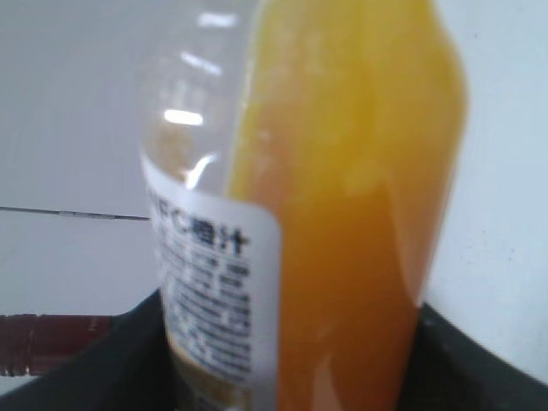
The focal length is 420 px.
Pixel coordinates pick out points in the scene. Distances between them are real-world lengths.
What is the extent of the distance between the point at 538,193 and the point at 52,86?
1.210 feet

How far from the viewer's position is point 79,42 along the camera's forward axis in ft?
1.20

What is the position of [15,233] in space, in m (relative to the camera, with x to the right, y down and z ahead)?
(-0.227, 0.024, 0.379)

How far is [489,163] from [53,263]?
14.10 inches

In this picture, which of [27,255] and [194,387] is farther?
[27,255]

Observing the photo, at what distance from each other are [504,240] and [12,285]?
38.5 cm

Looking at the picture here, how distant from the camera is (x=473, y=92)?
8.64 inches

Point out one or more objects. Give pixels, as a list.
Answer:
- bottle [344, 207]

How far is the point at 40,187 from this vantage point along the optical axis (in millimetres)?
380

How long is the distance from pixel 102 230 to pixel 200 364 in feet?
1.15

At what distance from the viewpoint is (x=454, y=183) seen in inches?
8.74

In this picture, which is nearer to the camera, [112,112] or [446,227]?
[446,227]

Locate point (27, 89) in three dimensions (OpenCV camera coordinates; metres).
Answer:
(-0.211, -0.099, 0.366)

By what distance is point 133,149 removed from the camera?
38.7cm

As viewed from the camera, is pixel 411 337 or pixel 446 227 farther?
pixel 446 227

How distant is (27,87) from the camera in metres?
0.36

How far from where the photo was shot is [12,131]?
36.9 cm

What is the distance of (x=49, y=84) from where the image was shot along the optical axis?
36.7cm
